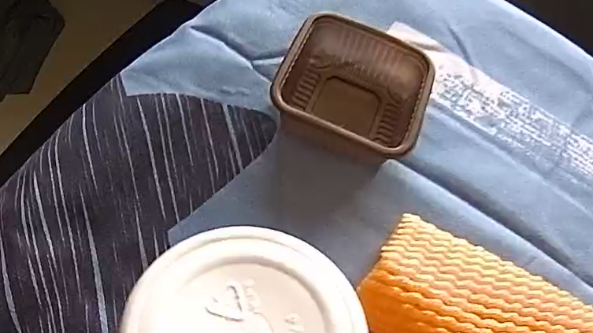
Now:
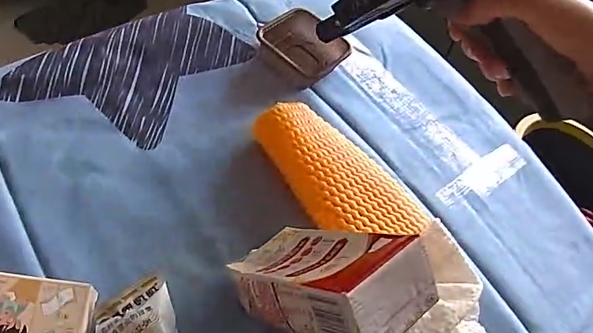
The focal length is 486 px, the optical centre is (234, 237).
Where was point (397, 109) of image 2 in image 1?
[521, 138]
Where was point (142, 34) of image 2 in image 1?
[70, 173]
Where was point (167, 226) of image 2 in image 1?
out of view
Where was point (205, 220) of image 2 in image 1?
out of view
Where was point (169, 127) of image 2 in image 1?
out of view
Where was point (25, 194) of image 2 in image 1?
out of view
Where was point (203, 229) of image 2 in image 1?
out of view
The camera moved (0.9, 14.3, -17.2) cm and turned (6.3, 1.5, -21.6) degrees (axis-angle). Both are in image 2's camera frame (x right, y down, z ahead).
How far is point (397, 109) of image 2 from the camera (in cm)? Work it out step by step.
Same point in image 1: (521, 138)
Lens distortion: too large to triangulate
Depth ≈ 40.1 cm
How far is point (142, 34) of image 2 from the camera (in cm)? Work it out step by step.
Same point in image 1: (70, 173)
Lens distortion: too large to triangulate
Depth ≈ 39.1 cm
